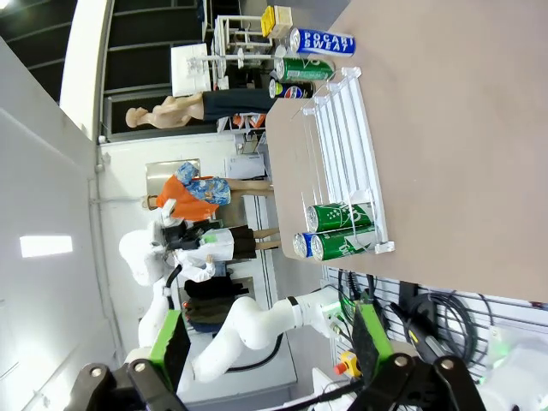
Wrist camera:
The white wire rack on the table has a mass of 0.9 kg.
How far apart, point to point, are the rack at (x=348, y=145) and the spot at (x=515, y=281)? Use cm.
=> 46.0
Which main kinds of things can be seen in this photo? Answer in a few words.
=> Cans, wire rack, table, mannequins, robot arms, cables
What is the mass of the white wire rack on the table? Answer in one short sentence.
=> The white wire rack has a mass of 0.9 kg.
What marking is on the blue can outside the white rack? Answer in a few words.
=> White lettering
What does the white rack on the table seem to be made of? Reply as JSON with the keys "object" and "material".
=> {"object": "white rack", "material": "coated metal wire"}
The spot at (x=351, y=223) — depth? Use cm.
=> 58.8
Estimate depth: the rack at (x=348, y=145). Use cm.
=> 67.5
